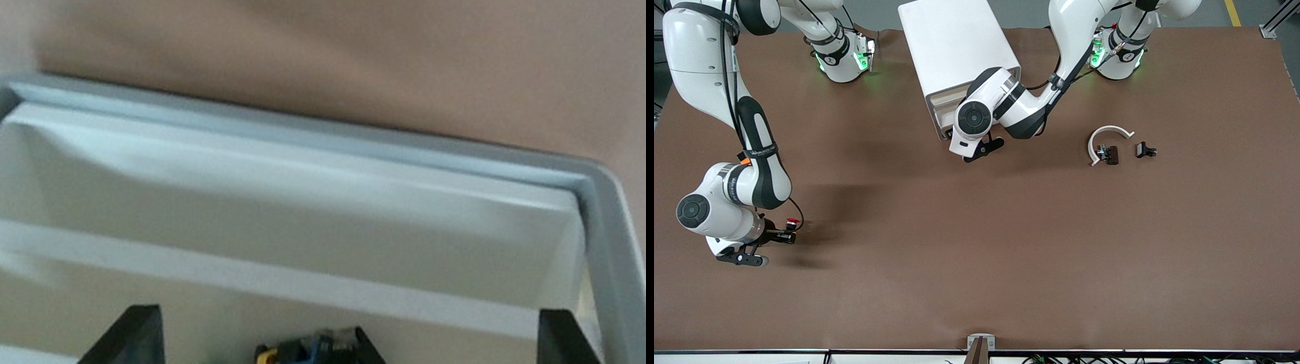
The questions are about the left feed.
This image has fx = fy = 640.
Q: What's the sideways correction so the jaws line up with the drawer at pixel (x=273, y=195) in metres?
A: 0.043 m left.
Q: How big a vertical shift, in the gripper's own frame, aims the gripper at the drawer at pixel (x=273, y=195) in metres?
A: 0.010 m up.
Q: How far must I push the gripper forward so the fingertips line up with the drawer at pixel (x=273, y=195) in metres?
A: 0.125 m.
